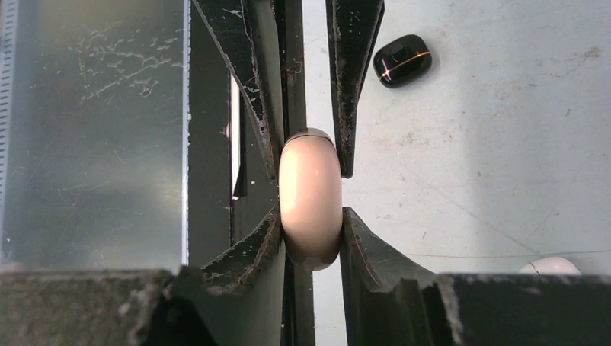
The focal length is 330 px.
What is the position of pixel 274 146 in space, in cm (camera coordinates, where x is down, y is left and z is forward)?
(-1.0, 1.1, 12.4)

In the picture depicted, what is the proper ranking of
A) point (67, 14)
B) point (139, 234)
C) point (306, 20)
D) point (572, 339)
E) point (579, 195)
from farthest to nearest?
point (67, 14) → point (139, 234) → point (306, 20) → point (579, 195) → point (572, 339)

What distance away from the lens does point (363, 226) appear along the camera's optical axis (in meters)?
0.115

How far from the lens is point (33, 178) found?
1.635 ft

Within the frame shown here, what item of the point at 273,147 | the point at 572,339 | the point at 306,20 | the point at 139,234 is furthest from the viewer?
the point at 139,234

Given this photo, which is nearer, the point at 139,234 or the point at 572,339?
the point at 572,339

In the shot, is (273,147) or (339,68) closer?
(339,68)

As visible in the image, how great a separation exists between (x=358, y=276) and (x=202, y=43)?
0.413 m

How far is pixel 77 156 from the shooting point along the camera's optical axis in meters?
0.472

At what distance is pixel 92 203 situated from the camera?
1.482 feet

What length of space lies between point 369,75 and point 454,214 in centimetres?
16.4

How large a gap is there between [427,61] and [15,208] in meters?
0.611

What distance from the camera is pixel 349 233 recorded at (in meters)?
0.108

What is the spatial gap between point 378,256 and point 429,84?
0.279 metres

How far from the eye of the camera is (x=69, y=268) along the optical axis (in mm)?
454

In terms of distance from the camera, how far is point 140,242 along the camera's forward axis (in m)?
0.418

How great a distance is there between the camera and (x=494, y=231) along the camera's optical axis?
0.288 metres

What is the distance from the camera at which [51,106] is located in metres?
0.502

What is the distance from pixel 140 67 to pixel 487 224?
460 millimetres

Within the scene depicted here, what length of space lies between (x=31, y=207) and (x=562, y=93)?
26.78 inches

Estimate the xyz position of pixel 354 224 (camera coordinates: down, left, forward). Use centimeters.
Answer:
(1.8, -1.7, 11.6)

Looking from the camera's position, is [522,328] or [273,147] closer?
[522,328]

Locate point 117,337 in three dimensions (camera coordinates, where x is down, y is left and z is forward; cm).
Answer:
(1.5, 1.8, 3.1)
